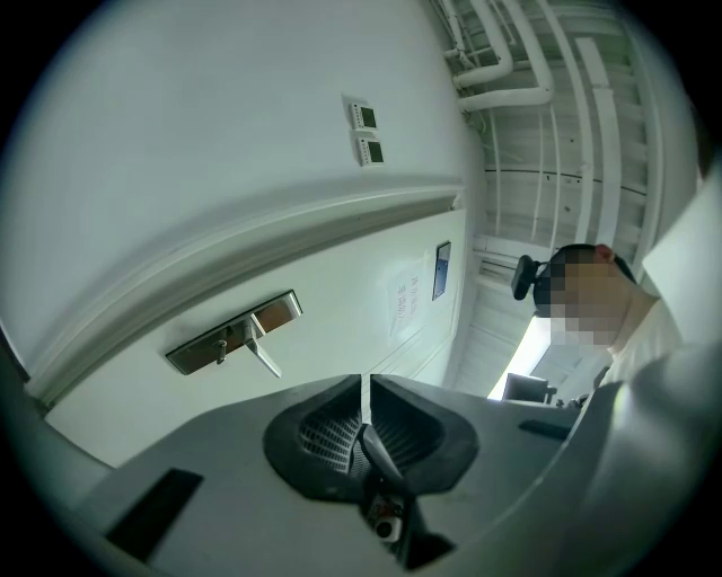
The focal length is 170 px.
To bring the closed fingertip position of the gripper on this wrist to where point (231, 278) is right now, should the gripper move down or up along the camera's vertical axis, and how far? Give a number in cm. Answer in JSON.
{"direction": "up", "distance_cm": 8.1}

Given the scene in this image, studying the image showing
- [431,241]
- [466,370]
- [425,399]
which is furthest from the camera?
[466,370]

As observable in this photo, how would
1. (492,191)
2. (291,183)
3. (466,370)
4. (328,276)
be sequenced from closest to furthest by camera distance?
(291,183), (328,276), (492,191), (466,370)

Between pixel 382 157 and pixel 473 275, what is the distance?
1.241m

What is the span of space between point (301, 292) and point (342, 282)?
12.7 centimetres

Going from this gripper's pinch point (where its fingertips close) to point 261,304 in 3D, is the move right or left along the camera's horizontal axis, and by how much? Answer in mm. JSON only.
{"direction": "left", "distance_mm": 264}

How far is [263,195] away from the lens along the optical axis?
0.334m

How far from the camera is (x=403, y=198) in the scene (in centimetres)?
58.6

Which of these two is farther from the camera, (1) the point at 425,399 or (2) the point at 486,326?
(2) the point at 486,326

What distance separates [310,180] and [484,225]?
4.622 ft

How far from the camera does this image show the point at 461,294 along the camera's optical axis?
1.224 metres

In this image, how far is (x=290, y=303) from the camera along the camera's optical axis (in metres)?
0.426

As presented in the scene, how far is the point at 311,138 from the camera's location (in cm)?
35.2

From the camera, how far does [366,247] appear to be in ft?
1.725

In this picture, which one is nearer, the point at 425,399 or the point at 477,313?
the point at 425,399

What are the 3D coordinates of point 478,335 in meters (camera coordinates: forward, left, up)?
(1.676, -1.262, -0.498)

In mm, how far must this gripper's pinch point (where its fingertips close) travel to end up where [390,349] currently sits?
729

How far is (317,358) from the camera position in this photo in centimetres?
53.5

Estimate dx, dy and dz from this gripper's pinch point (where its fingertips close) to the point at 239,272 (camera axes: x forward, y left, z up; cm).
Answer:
(23.0, 30.0, 9.7)

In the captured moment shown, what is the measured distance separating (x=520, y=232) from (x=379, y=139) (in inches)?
49.42

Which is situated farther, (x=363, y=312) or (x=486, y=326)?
(x=486, y=326)

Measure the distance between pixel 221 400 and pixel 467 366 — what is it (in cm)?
248.5

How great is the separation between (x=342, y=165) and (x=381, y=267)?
0.353 m

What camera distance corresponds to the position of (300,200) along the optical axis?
1.260 feet

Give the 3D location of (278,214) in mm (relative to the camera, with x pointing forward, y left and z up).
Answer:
(358, 209, 182)

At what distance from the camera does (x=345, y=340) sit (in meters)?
0.592

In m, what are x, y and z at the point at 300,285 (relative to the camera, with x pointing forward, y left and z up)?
(0.431, 0.172, 0.014)
